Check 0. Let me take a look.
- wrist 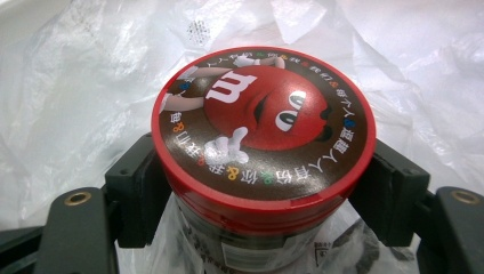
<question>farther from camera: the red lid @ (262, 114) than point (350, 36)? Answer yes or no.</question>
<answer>no</answer>
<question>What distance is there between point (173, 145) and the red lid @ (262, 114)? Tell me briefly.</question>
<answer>Around 2.7 centimeters.</answer>
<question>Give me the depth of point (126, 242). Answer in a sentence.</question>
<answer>It's 7.3 centimeters away.</answer>
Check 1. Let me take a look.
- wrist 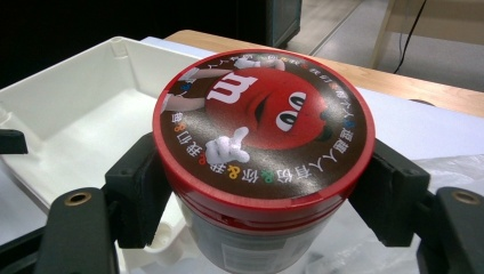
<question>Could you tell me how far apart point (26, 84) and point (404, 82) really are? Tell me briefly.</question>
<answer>Estimated: 53.3 centimeters.</answer>
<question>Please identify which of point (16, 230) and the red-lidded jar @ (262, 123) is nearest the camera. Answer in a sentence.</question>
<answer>The red-lidded jar @ (262, 123) is closest.</answer>
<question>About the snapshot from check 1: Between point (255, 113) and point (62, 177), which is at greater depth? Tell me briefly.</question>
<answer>Farther: point (62, 177)</answer>
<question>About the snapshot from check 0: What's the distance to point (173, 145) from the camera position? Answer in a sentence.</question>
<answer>I'd say 6.7 centimeters.</answer>
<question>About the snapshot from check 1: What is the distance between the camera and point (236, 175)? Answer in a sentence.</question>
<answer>It's roughly 6.3 centimeters from the lens.</answer>
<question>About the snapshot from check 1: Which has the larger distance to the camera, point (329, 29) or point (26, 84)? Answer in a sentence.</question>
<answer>Point (329, 29) is the more distant one.</answer>
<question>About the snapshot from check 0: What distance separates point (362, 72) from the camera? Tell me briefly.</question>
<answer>19.7 centimeters or so.</answer>
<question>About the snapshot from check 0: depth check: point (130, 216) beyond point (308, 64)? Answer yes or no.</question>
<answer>no</answer>
